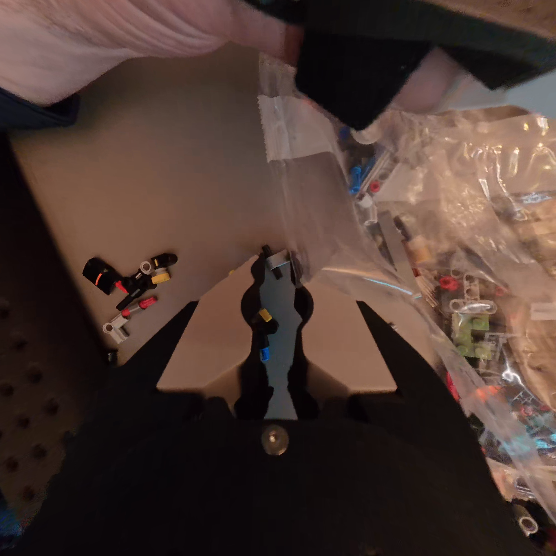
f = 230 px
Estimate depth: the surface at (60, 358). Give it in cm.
14.4 centimeters
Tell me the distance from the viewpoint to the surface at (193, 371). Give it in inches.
2.6 inches
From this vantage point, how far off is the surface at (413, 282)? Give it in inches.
5.7 inches
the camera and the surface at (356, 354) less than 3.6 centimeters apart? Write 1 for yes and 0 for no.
0
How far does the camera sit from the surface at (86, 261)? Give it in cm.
16.5 centimeters
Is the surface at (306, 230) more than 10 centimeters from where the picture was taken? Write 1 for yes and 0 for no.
1
